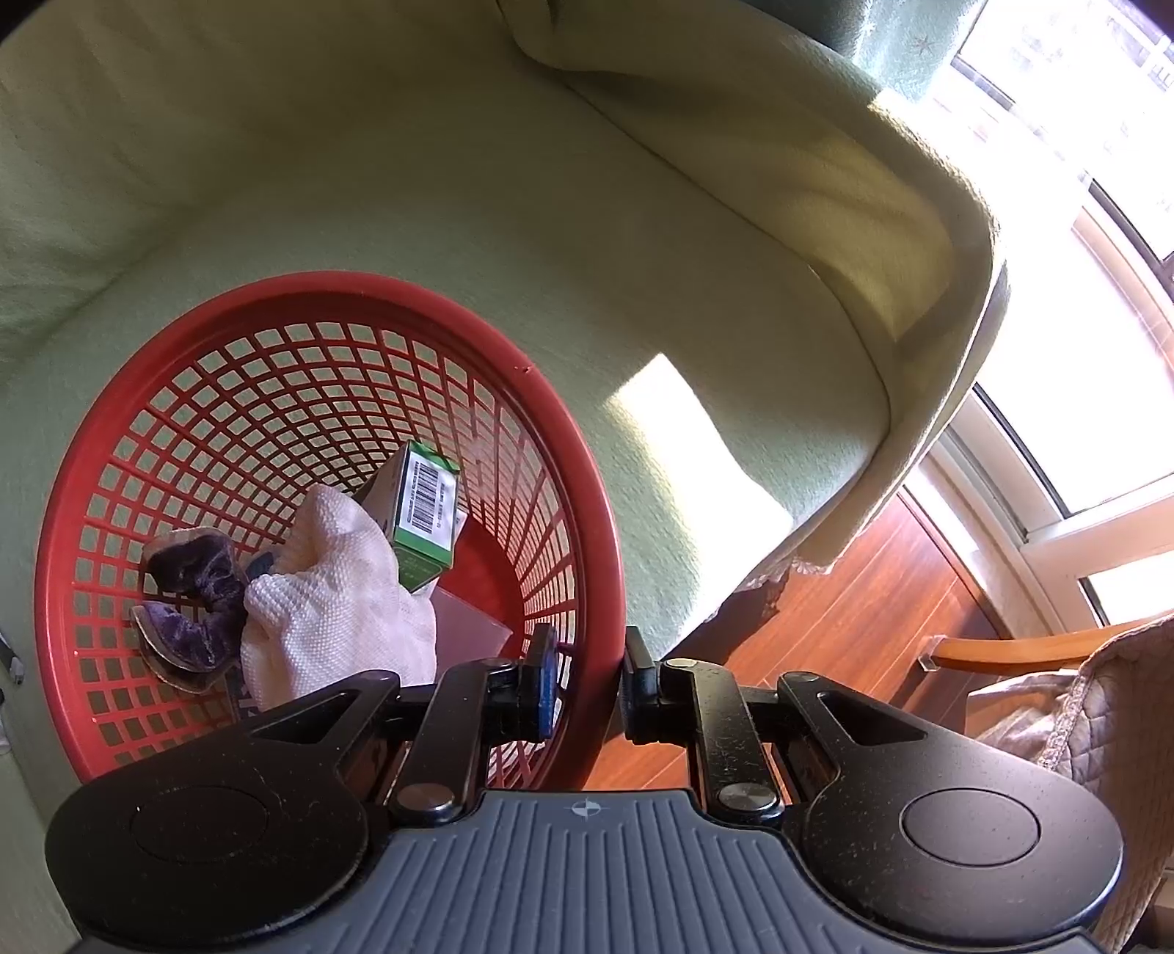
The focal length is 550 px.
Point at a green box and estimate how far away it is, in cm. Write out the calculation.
Pixel: (409, 494)
Edges: (392, 456), (451, 566)
Span in the image = sqrt((451 - 392)^2 + (566 - 456)^2) = 125 px
Real span: about 5.0 cm
Depth = focal length * real span / span in the image = 550 * 5.0 / 125 = 22.0 cm
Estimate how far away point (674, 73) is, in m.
0.36
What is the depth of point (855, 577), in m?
0.76
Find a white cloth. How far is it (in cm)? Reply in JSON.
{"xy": [332, 614], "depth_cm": 16.9}
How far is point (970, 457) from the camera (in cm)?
79.3
